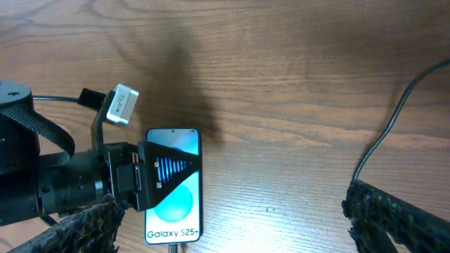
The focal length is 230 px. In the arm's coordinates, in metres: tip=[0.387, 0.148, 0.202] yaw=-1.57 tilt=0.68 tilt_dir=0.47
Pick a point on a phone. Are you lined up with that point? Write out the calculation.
Phone: pixel (181, 217)
Where the gripper would land if lowered vertically: (280, 179)
Error right in the image ≈ -0.125 m
Error up in the image ≈ -0.051 m
Image right, in the arm's axes = (cos(yaw), sin(yaw)) = (cos(-1.57), sin(-1.57)) = (0.001, -1.000)
Image up, in the arm's axes = (-sin(yaw), cos(yaw)) = (1.000, 0.001)
Move = error right × image right + error up × image up = -0.125 × (0.001, -1.000) + (-0.051) × (1.000, 0.001) = (-0.051, 0.125) m
New position = tip + move = (0.387, 0.148) + (-0.051, 0.125) = (0.336, 0.273) m
Length of the move = √((-0.051)² + 0.125²) = 0.135 m
Lined up (within 0.02 m)? 0.135 ≥ 0.02, so no
